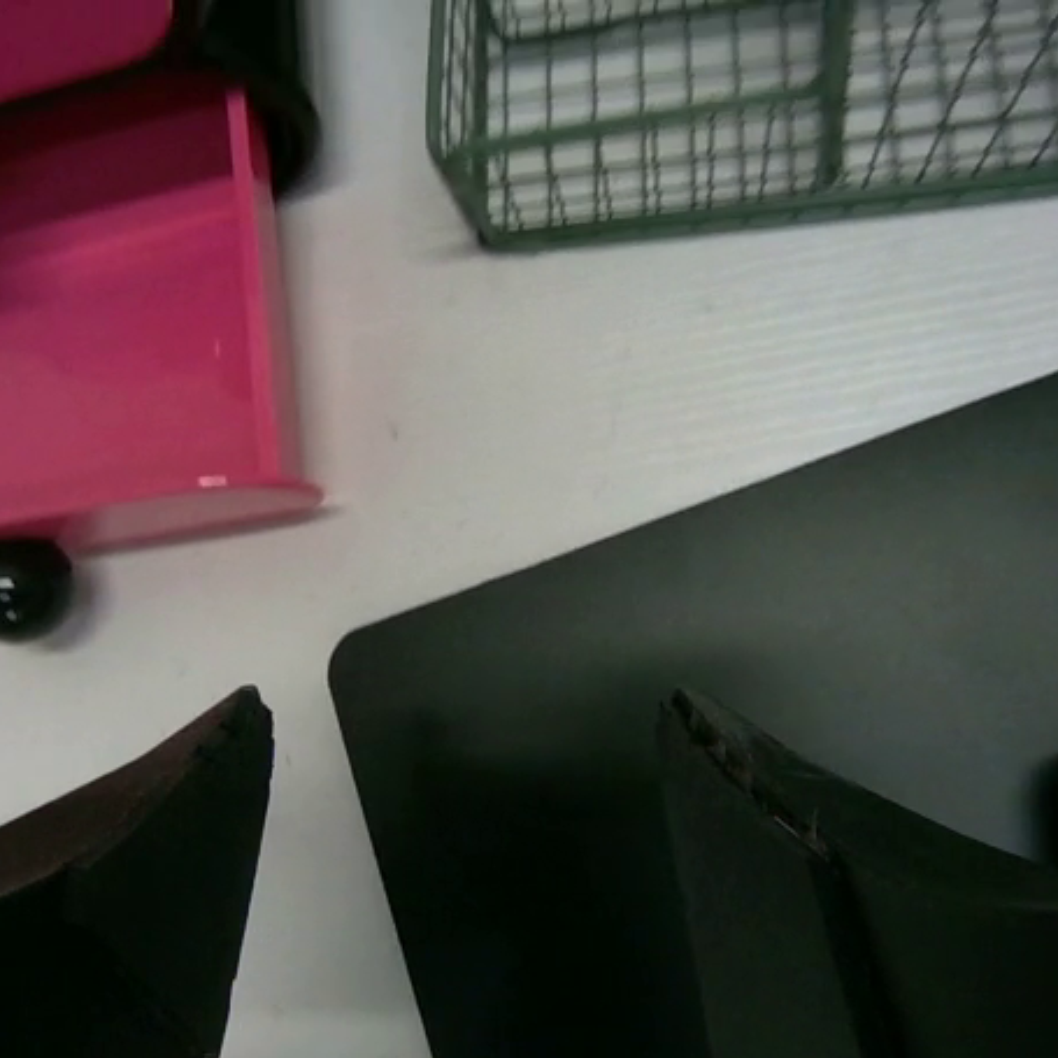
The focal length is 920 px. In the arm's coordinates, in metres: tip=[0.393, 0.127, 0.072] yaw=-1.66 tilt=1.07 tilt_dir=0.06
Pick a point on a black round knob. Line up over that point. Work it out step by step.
Black round knob: at (12, 589)
Spot straight below the gripper: (558, 723)
Gap right in the image ~ -0.137 m
Gap up in the image ~ 0.036 m
Image right, in the arm's axes = (cos(yaw), sin(yaw)) = (cos(-1.66), sin(-1.66)) = (-0.089, -0.996)
Image up, in the arm's axes = (-sin(yaw), cos(yaw)) = (0.996, -0.089)
Move = gap right * image right + gap up * image up = -0.137 * (-0.089, -0.996) + 0.036 * (0.996, -0.089) = (0.048, 0.133) m
Target = tip + move = (0.393, 0.127) + (0.048, 0.133) = (0.441, 0.260) m
Length of the move = sqrt(0.048**2 + 0.133**2) = 0.141 m
Lined up already (within 0.02 m)? 0.141 >= 0.02, so no
